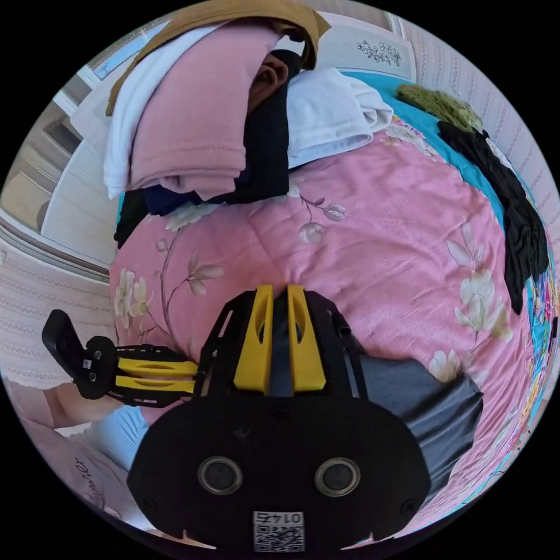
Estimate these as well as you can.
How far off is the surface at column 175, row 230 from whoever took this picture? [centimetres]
21.0
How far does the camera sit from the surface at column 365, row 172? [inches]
6.6
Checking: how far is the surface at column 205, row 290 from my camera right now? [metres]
0.176
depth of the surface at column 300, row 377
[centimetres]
6.1
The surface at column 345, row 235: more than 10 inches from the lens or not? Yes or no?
no
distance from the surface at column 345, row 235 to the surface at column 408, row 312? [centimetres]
10.2
